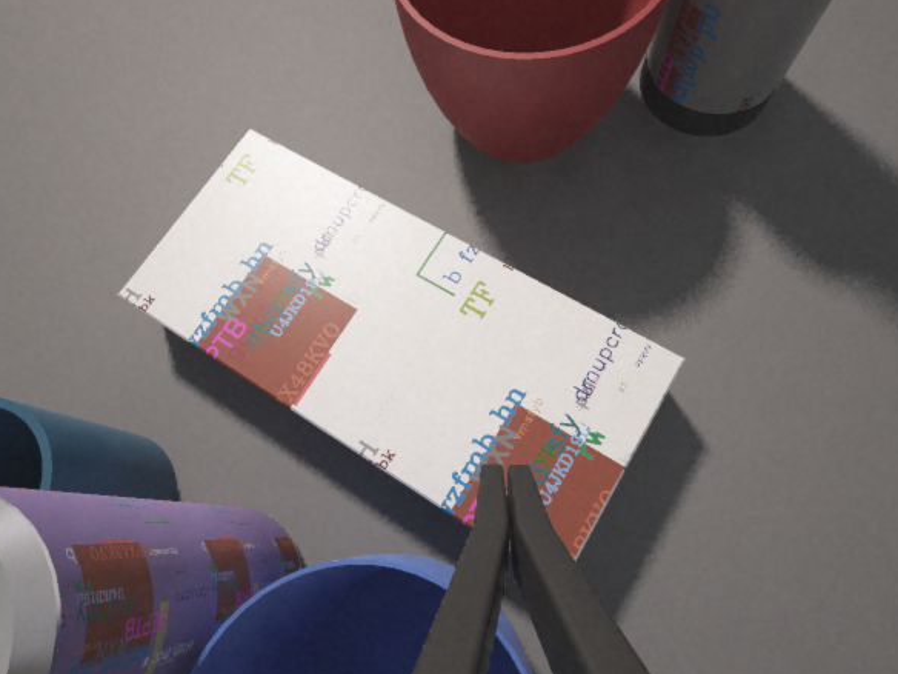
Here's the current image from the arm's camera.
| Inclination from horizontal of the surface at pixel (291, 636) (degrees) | 86 |
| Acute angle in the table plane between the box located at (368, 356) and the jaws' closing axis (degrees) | 31 |
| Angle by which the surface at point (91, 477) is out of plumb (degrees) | 0 |
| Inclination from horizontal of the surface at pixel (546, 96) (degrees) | 87 |
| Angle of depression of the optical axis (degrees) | 72 |
